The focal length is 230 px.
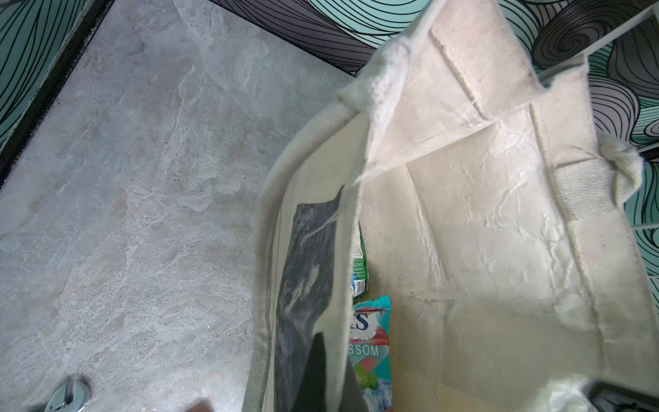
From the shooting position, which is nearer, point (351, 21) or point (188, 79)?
point (188, 79)

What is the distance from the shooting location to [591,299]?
182 mm

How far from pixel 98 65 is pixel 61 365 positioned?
0.342 meters

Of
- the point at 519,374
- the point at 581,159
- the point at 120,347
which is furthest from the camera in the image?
the point at 120,347

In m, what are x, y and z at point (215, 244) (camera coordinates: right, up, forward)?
(-0.149, -0.042, 0.316)

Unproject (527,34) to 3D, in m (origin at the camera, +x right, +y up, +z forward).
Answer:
(0.365, 0.298, 0.414)

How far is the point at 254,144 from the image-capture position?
1.220 feet

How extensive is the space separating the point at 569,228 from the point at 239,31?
520 mm

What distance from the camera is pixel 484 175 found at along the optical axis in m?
0.210

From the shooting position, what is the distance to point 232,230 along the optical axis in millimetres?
329

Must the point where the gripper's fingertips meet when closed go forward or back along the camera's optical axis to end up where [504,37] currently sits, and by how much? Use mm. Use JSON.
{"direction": "forward", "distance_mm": 25}

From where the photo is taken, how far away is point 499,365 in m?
0.216

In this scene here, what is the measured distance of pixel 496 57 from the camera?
125 millimetres

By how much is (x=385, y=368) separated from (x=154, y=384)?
26.4cm

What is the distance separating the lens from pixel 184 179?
0.319 m

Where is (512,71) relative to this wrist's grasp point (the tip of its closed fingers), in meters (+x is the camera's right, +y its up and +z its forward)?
(0.108, 0.126, 0.038)

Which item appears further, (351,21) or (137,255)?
(351,21)

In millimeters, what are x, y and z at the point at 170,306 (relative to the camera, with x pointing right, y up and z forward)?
(-188, -107, 281)

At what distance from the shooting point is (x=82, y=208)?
0.268 m

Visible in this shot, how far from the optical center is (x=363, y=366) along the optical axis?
267 millimetres

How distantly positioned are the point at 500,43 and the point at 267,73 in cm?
38.3

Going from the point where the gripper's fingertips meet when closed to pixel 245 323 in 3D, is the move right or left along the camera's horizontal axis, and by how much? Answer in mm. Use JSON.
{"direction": "left", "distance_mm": 105}

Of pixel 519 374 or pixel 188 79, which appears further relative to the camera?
pixel 188 79

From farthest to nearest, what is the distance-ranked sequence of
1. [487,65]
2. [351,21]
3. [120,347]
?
[351,21], [120,347], [487,65]

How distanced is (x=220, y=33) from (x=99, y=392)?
490 millimetres

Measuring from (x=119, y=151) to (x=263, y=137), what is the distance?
18.8 centimetres

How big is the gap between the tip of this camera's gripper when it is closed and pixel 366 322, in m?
0.210
